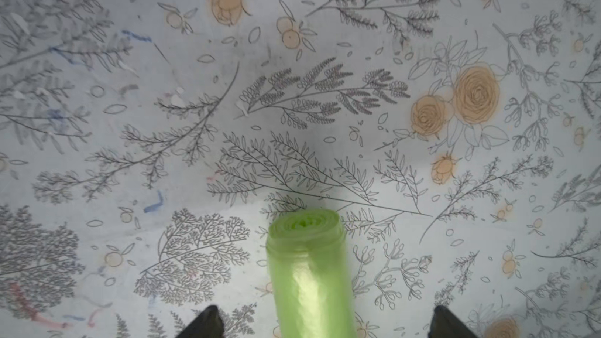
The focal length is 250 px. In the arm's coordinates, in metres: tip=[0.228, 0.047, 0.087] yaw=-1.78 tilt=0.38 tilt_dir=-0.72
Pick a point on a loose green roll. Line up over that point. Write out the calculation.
Loose green roll: at (312, 301)
Where the gripper would land: (315, 276)
Gap right in the image ≈ -0.001 m
Gap up in the image ≈ -0.014 m
Image right, in the arm's axes = (cos(yaw), sin(yaw)) = (cos(-1.78), sin(-1.78)) = (-0.208, -0.978)
Image up, in the arm's axes = (-sin(yaw), cos(yaw)) = (0.978, -0.208)
Move = gap right · image right + gap up · image up = -0.001 · (-0.208, -0.978) + (-0.014) · (0.978, -0.208) = (-0.013, 0.004) m
Goal = tip + move = (0.228, 0.047) + (-0.013, 0.004) = (0.215, 0.051) m
Distance to move = √((-0.013)² + 0.004²) = 0.014 m
Already lined up (within 0.02 m)? 0.014 < 0.02, so yes
